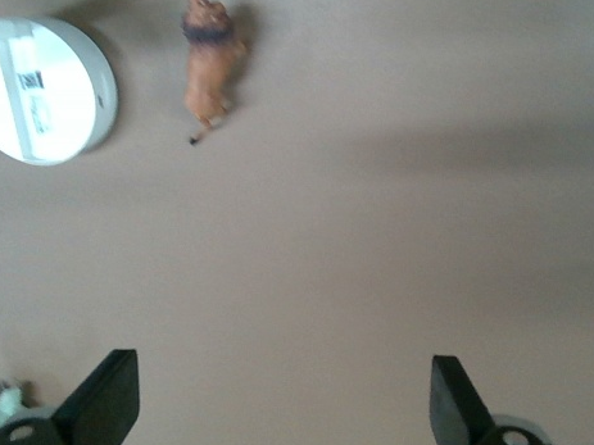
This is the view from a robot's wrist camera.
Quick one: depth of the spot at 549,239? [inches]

about 16.3 in

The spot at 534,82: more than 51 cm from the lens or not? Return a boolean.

false

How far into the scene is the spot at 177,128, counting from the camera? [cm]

about 42.8 cm

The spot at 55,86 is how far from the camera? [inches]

about 15.6 in

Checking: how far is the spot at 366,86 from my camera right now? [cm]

about 38.8 cm

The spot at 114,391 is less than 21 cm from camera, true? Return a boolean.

true

